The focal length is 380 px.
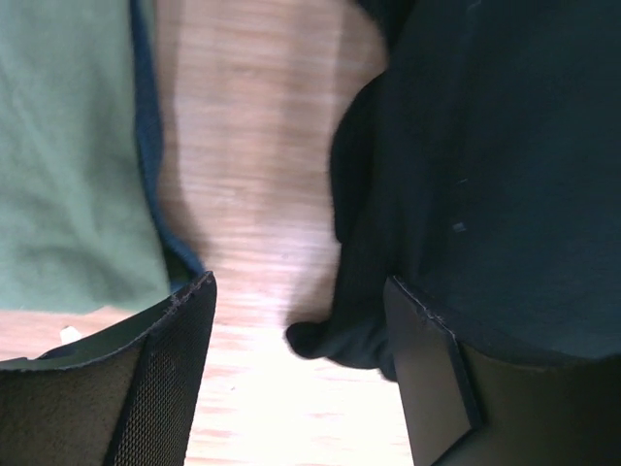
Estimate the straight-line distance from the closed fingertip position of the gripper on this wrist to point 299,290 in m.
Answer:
0.05

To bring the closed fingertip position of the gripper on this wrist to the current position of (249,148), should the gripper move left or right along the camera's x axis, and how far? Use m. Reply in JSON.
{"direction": "left", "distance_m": 0.023}

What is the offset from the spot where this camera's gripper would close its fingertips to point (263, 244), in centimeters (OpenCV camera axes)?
(-2.0, -1.4, 3.4)

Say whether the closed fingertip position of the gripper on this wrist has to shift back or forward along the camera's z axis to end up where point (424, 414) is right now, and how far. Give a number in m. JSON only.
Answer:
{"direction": "back", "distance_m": 0.049}

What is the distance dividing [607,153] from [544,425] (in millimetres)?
126

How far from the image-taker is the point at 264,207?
17.5 centimetres

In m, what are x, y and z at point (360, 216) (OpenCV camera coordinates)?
(0.021, -0.008, 0.167)

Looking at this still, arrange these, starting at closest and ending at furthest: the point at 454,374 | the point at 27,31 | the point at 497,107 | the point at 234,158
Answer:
1. the point at 454,374
2. the point at 27,31
3. the point at 497,107
4. the point at 234,158

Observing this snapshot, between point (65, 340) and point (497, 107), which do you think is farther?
point (65, 340)

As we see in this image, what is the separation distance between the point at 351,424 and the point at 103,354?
209 millimetres

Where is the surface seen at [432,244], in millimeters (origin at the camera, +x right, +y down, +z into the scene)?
(50, 4, 157)

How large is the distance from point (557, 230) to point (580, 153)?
3.0 cm

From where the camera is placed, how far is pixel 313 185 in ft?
0.56

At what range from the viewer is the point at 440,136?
0.14 m

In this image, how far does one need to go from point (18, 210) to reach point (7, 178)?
0.01 m

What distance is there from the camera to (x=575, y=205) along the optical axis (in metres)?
0.15

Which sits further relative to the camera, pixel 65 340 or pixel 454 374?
pixel 65 340

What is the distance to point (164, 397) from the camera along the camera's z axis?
0.09 m

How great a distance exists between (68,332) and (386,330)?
169mm

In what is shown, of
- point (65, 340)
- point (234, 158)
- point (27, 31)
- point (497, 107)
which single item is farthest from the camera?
point (65, 340)

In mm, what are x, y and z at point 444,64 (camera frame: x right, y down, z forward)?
(45, -58, 128)

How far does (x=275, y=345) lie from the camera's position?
0.21 meters

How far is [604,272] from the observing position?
0.16 metres

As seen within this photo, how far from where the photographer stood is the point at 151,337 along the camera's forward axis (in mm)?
85

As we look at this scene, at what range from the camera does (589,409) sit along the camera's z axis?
4.8cm

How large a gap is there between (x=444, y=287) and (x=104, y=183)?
0.14 metres

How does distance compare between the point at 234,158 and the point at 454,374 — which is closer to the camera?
the point at 454,374
